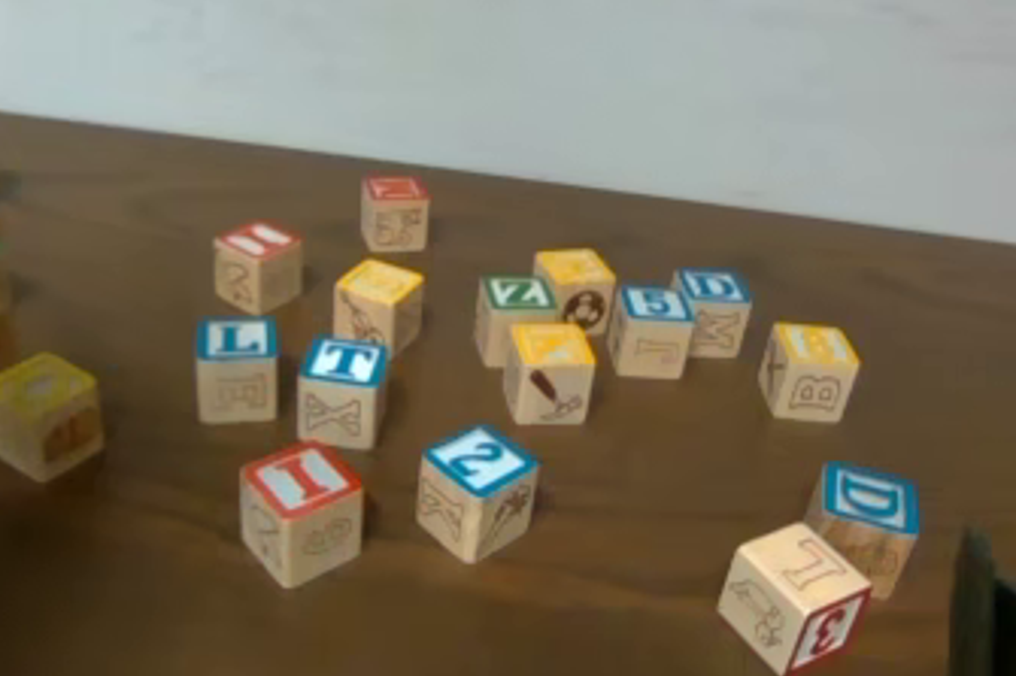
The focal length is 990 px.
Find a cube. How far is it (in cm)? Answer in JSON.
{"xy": [799, 589], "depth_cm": 29.8}
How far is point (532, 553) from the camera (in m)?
0.342
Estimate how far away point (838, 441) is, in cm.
41.4
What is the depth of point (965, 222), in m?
0.602
